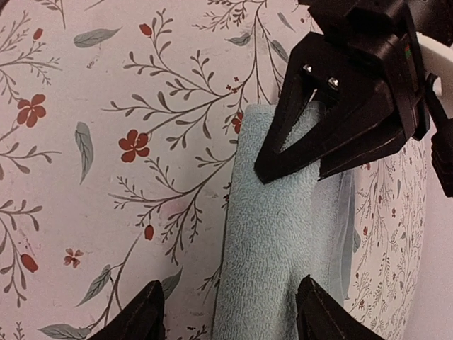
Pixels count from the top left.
### Relative to the gripper's current aim, how far over and up or down is the towel seen at [279, 241]?
To center the towel seen at [279, 241] on the tool axis, the gripper moves 2.4cm right and 0.6cm up.

### If I'm looking through this camera, how far away is the towel seen at [279, 241]?
The photo places the towel seen at [279, 241] at a depth of 11.5cm.

